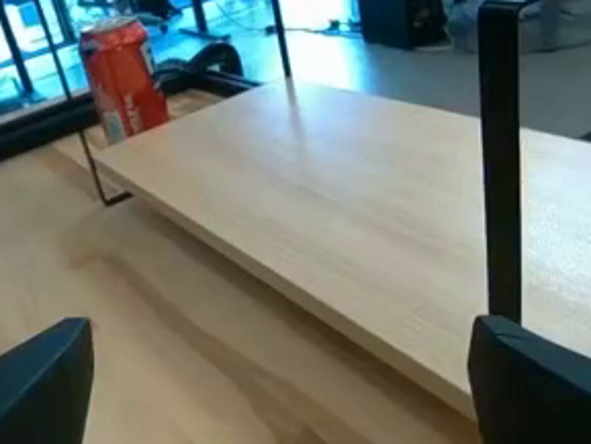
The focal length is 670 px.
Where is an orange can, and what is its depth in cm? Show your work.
Pixel: (113, 41)
Endpoints: (91, 86), (152, 69)
Size in the image = √((152 - 91)² + (86 - 69)²) = 63 px
Physical size ≈ 5.6 cm
Depth = focal length · physical size / size in the image = 670 · 5.6 / 63 = 59.6 cm
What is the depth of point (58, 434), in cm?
8.8
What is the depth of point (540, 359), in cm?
9.1
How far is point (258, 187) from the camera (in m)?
0.397
